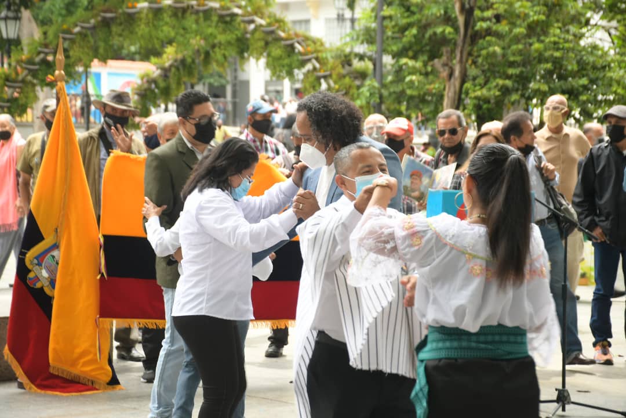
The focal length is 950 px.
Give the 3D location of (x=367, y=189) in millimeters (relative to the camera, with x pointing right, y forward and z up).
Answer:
(207, 3596, 74)

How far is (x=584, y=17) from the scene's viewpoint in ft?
63.3

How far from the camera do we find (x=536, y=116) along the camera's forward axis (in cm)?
2294

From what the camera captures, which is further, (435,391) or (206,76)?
(206,76)

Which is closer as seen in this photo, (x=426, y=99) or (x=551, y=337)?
(x=551, y=337)

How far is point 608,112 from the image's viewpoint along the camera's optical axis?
785cm

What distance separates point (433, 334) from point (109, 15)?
32.4 ft

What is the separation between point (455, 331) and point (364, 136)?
4.93 ft

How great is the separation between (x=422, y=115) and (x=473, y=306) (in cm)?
1711

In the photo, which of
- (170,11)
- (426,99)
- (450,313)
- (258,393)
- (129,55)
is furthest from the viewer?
(129,55)

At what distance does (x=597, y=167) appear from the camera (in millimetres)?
8000

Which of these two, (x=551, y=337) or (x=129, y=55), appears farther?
(x=129, y=55)

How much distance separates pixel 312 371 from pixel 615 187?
4798mm

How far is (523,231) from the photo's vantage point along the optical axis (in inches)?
132

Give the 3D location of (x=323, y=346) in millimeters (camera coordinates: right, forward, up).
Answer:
(41, 3857, -559)

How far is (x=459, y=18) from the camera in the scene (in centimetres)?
1576

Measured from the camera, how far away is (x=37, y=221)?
6.83 m

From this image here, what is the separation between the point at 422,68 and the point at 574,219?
44.5 feet

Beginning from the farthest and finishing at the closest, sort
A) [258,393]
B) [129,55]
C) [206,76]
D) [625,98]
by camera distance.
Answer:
[206,76], [129,55], [625,98], [258,393]

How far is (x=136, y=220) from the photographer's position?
22.7 ft

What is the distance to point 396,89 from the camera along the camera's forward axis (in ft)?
64.0

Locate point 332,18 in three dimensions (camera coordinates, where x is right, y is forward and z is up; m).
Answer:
(0.88, 43.16, 8.63)

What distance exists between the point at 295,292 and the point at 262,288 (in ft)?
0.95
